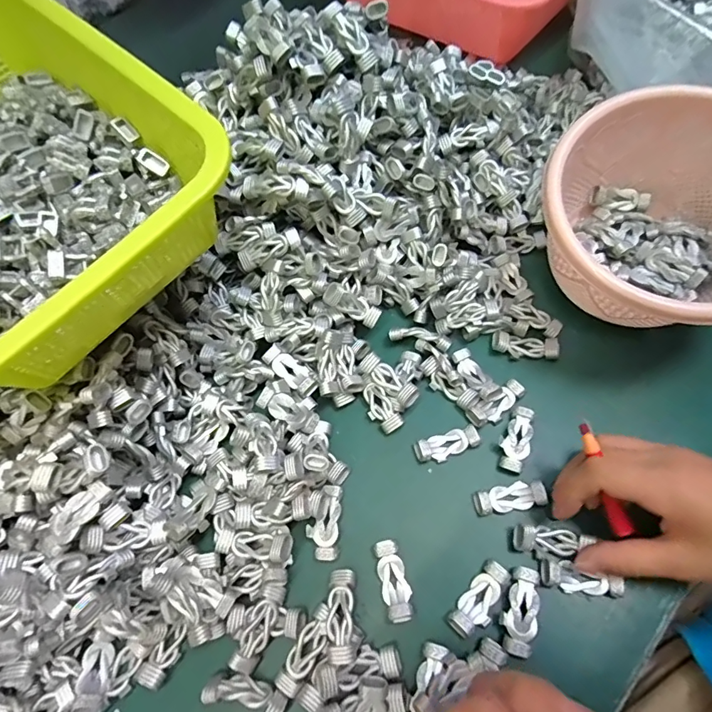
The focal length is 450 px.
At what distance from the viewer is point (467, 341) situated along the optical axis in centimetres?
32.9

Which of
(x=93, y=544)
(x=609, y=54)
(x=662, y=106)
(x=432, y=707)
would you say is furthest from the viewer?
(x=609, y=54)

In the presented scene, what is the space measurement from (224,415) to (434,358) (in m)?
0.147

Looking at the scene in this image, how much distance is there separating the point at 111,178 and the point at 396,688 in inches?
13.11

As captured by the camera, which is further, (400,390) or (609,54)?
(609,54)

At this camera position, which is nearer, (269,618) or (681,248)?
(269,618)

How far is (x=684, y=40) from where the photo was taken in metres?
0.300

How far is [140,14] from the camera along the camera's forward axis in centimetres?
63.1

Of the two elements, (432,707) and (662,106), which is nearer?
(432,707)

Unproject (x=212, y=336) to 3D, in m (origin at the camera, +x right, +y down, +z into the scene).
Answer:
(-0.106, -0.014, 0.333)

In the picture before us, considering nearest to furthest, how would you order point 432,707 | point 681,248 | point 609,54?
point 432,707, point 681,248, point 609,54

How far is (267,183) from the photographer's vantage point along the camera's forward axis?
30.0cm

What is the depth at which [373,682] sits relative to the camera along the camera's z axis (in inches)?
9.18

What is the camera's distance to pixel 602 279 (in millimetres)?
245

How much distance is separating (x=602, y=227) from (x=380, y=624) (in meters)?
0.300

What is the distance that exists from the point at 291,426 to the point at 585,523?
187mm

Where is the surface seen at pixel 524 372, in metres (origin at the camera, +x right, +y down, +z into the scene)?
(0.117, 0.012, 0.314)

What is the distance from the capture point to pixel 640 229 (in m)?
0.323

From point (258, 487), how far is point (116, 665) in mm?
128

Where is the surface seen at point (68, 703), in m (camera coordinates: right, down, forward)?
(-0.153, 0.185, 0.239)

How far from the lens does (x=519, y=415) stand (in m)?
0.293

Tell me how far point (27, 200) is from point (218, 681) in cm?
29.6

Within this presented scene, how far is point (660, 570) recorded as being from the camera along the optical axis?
0.736 ft
